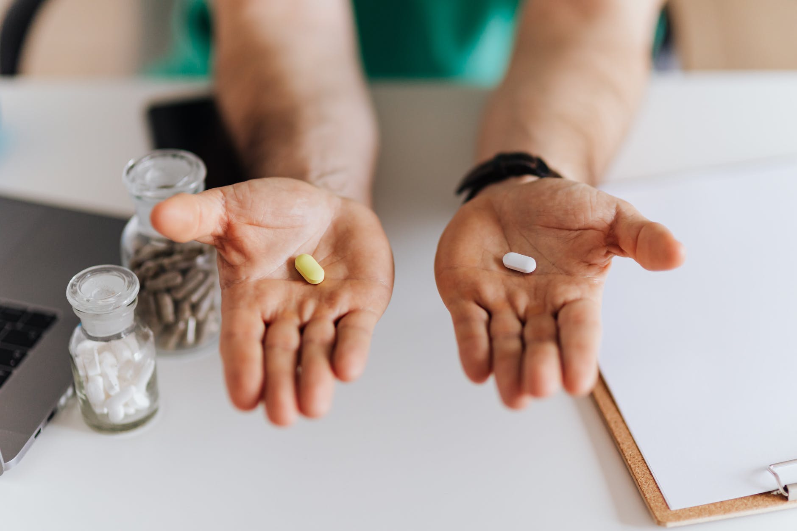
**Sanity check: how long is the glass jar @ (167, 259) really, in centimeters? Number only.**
10.9

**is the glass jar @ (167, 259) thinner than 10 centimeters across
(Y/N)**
Y

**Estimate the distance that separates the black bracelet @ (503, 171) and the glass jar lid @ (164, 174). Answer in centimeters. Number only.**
20.1

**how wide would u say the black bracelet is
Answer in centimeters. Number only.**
1.6

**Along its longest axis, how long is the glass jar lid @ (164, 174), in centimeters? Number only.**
4.5

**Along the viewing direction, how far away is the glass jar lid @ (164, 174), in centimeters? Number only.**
52.7

